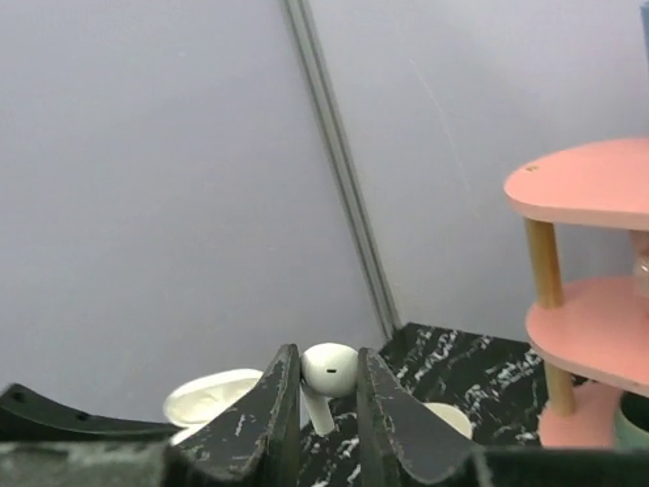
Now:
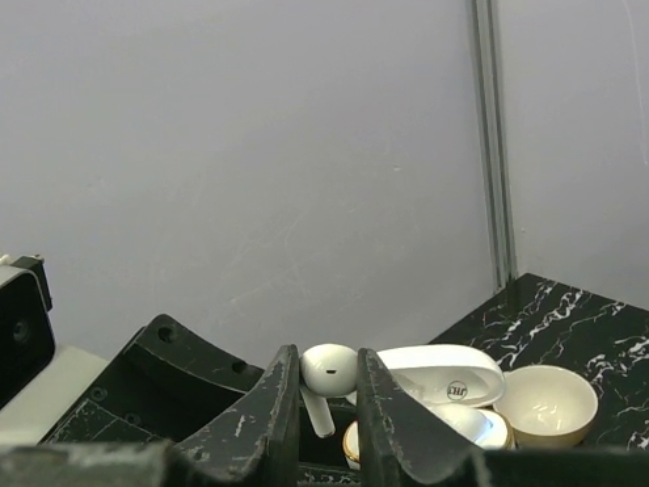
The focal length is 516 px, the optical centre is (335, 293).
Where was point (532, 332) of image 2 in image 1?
[418, 375]
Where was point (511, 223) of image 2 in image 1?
[386, 281]
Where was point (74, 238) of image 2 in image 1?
out of view
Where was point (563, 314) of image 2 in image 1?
[441, 354]
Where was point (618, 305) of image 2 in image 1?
[485, 338]
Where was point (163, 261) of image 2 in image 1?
[54, 368]
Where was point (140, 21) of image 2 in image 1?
[7, 152]
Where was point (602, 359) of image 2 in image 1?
[477, 388]
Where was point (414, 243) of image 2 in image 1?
[300, 312]
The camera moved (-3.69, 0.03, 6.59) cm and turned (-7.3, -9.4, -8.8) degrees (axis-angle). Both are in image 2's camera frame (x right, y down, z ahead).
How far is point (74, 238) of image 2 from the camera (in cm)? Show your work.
Match in image 1: out of view, so can't triangulate
Estimated depth ≈ 52.9 cm
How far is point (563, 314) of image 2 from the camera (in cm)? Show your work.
Match in image 1: (441, 354)
Lens distortion: small
Without the rotation = (441, 354) rotated by (7.3, 9.4, 8.8) degrees = (525, 312)
Shift in x = 525 - 563 = -38 px
Pixels from centre = 525 - 335 = 190 px
Depth = (focal length * move right - pixels from centre * move ahead) / shift = (516 * (-3.69) - 190 * 6.59) / (-38) = (-1904.04 - 1252.1) / (-38) = -3156.14 / (-38) = 83.1 cm
